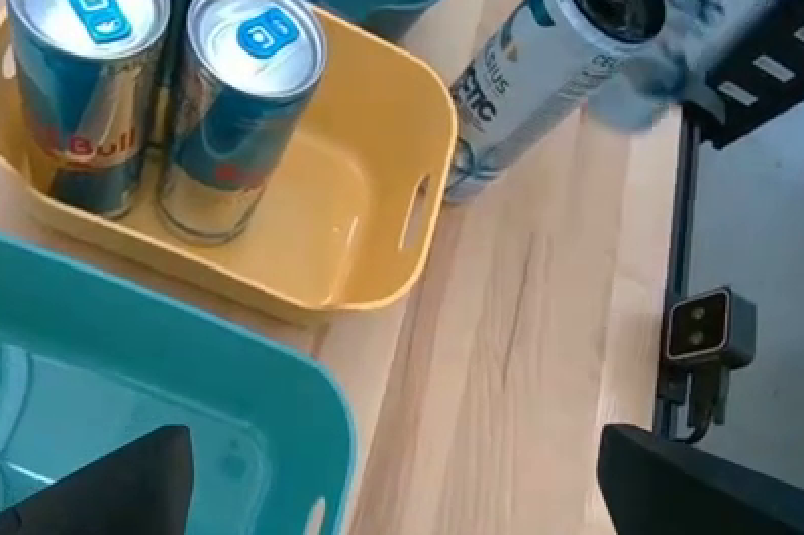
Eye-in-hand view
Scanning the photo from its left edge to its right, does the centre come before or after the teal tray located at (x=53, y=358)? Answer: After.
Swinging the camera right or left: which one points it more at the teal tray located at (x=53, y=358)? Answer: Left.
